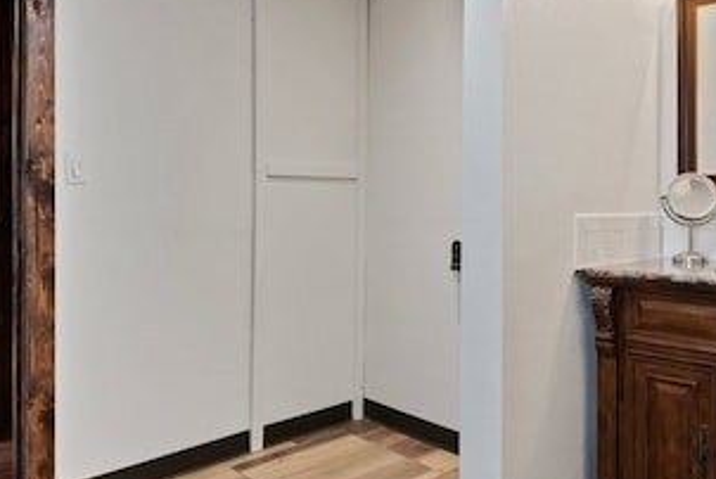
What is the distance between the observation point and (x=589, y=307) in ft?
6.66

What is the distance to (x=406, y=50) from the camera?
3259mm

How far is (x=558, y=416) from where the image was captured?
196cm

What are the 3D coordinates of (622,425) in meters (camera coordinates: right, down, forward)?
(0.76, 0.52, 1.97)

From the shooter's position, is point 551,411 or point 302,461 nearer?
point 551,411

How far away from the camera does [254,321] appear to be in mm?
3158

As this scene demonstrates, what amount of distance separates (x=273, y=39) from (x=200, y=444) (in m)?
1.81

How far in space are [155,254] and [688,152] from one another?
2.05 metres

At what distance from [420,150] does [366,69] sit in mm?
567

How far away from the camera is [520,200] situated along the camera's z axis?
5.84 ft

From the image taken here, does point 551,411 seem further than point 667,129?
No

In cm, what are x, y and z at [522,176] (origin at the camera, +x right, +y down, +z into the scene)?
(44, -17, 178)

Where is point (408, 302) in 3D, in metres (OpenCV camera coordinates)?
(0.25, 0.29, 3.33)

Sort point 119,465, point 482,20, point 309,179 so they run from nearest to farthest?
1. point 482,20
2. point 119,465
3. point 309,179

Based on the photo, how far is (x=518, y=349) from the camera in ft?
5.93

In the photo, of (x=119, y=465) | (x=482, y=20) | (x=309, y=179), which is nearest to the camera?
(x=482, y=20)

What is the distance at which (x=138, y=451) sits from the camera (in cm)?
283

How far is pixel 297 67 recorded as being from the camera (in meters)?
3.21

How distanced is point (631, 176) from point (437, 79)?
120 cm

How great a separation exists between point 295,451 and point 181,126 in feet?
5.03

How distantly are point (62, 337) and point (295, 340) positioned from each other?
1.08 m

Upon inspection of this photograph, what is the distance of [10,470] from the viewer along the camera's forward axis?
3054 millimetres
